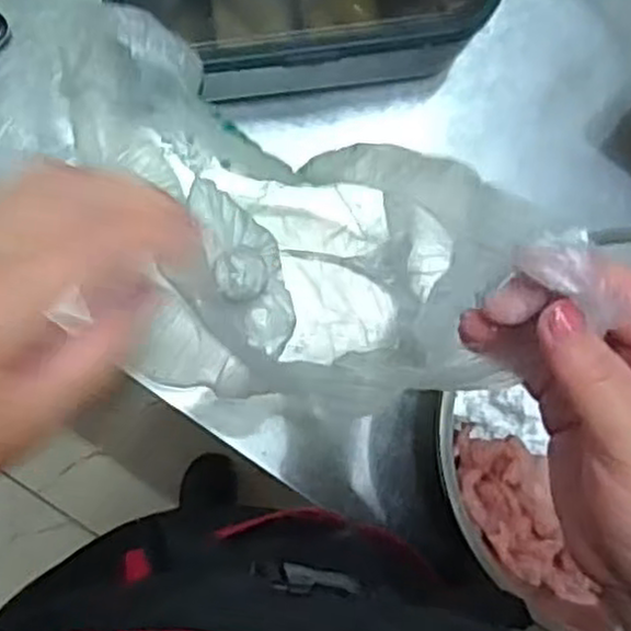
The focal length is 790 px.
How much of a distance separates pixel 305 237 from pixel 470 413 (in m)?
0.165

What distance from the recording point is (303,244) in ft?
1.887

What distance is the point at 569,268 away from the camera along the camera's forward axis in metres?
0.284

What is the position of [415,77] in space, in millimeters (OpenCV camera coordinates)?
(72, -179, 603)

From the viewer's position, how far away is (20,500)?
1.236 m

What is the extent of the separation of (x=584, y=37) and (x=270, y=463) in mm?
391

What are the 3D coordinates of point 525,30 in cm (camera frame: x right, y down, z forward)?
(15.1, -21.2, 60.5)

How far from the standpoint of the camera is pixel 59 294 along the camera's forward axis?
235 millimetres

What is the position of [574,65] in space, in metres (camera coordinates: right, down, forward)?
(0.186, -0.186, 0.610)

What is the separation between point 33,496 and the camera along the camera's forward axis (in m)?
1.244

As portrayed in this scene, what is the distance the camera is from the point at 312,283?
0.576m

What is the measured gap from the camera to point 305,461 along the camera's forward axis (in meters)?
0.575

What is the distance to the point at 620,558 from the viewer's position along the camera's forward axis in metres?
0.292

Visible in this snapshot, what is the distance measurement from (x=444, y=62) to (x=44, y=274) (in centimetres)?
44.7

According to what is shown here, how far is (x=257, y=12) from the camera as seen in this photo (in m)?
0.526

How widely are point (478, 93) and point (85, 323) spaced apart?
1.451 feet
